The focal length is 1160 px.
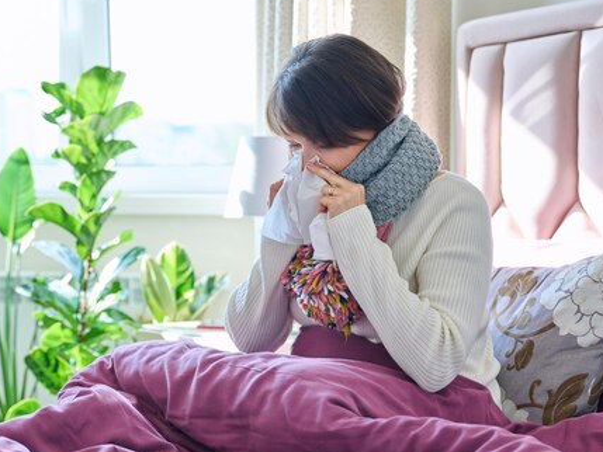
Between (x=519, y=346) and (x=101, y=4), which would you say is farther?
(x=101, y=4)

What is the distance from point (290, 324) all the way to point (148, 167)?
2.07 meters

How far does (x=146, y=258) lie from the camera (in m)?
3.46

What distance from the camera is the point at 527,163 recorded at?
2754 millimetres

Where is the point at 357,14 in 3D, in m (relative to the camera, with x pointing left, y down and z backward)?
(-0.15, -0.57, -3.13)

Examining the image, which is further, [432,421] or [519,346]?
[519,346]

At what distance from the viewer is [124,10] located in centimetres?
406

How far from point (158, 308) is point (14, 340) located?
57 centimetres

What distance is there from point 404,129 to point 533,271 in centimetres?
48

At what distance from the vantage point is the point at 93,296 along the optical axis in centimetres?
343

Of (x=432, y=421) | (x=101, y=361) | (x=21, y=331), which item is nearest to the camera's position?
(x=432, y=421)

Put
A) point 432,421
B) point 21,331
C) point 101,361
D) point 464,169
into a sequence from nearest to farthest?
1. point 432,421
2. point 101,361
3. point 464,169
4. point 21,331

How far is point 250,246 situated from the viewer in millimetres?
3808

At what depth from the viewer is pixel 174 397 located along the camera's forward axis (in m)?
1.67

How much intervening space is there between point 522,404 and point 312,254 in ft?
1.41

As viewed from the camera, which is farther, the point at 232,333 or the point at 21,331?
the point at 21,331

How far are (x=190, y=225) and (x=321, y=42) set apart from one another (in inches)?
80.9

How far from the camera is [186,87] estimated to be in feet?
13.1

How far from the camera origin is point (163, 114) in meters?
4.03

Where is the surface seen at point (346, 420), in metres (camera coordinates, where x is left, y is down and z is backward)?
(-0.06, 0.25, -1.47)

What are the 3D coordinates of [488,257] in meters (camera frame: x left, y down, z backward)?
(-0.28, 0.05, -1.77)

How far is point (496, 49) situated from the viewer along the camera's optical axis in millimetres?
2870

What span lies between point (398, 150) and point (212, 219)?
2033 mm
